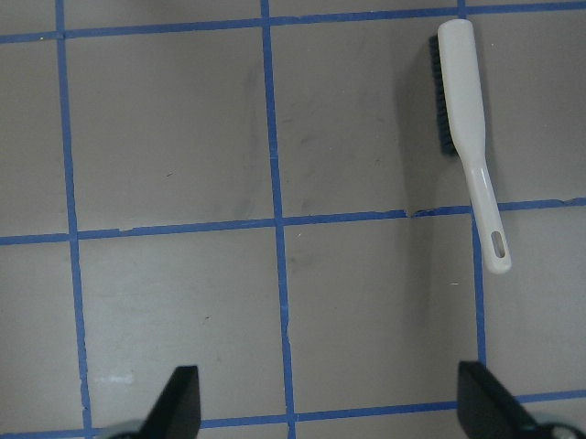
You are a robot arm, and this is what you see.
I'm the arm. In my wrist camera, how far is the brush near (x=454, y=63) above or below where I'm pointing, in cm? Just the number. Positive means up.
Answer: 19.9
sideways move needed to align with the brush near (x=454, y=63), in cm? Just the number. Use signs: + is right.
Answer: 16.0
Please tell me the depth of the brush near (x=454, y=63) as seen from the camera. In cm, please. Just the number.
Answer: 45.8
